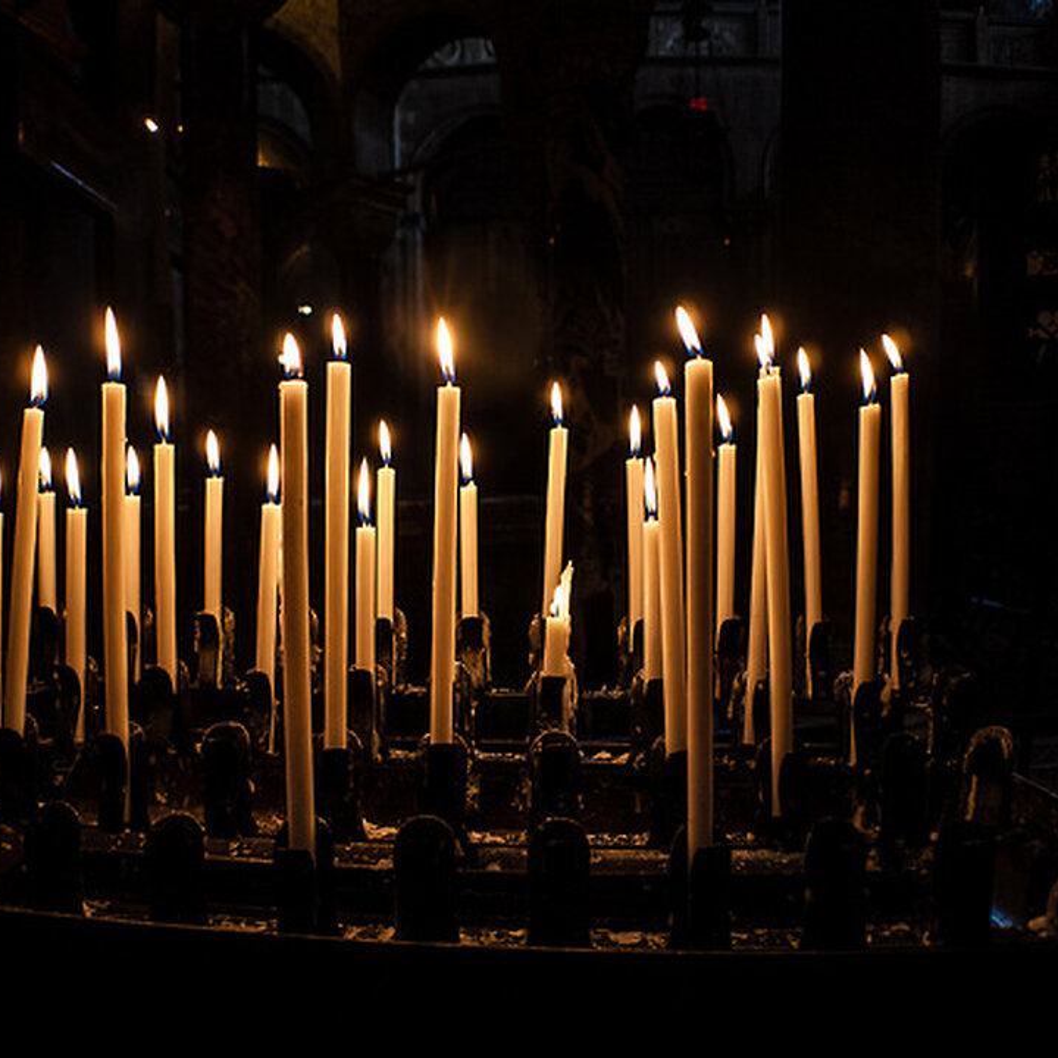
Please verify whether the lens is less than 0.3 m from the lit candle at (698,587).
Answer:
No
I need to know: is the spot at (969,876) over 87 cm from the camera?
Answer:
No
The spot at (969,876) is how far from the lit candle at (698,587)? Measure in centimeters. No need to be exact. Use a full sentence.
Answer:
From the lit candle at (698,587) to the spot at (969,876) it is 16 cm.
